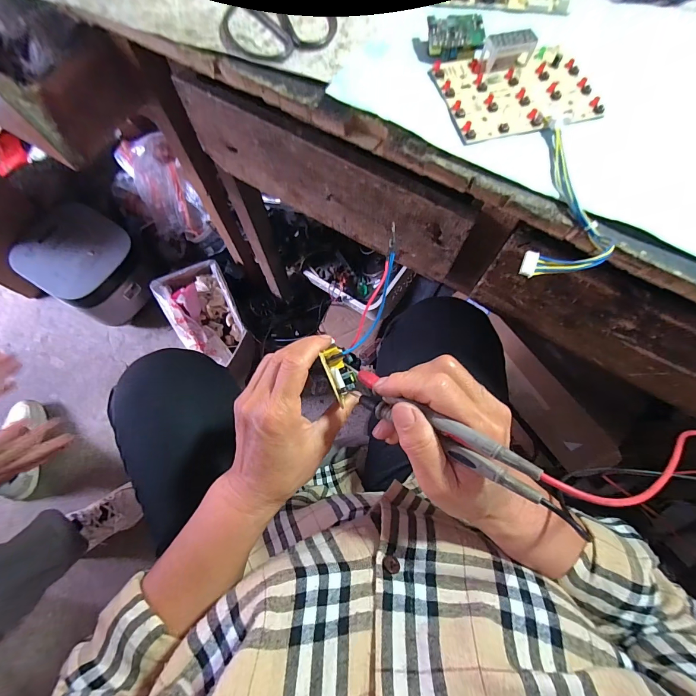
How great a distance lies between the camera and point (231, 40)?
0.319 m

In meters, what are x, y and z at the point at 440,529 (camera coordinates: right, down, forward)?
(0.076, 0.148, 0.279)

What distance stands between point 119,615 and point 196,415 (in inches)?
8.38

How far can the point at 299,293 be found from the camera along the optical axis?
1.004 m

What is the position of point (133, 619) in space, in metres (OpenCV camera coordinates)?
(-0.156, 0.197, 0.247)

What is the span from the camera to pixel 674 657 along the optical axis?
0.221 metres

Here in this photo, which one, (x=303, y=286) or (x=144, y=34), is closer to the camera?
(x=144, y=34)

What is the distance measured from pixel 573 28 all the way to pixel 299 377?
0.408m

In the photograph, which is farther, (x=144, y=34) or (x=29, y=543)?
(x=29, y=543)

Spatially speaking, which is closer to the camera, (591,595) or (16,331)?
(591,595)

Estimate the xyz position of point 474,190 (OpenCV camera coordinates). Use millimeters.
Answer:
(105, -130, 283)

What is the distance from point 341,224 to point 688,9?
0.394 metres

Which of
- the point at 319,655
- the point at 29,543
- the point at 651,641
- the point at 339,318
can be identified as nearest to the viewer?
the point at 319,655

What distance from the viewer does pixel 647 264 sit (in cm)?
25.4

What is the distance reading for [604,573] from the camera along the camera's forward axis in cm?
24.9

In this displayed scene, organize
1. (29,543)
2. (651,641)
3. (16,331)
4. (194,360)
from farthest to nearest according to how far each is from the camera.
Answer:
1. (16,331)
2. (29,543)
3. (194,360)
4. (651,641)

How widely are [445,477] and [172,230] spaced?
1.096 m

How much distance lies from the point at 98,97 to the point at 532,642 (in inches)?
30.02

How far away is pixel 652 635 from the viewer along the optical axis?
0.793ft

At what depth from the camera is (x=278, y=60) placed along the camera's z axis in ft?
1.021

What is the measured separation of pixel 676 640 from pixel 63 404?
1.376m

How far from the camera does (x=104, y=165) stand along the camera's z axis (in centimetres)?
102.4

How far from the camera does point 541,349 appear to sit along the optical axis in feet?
2.057
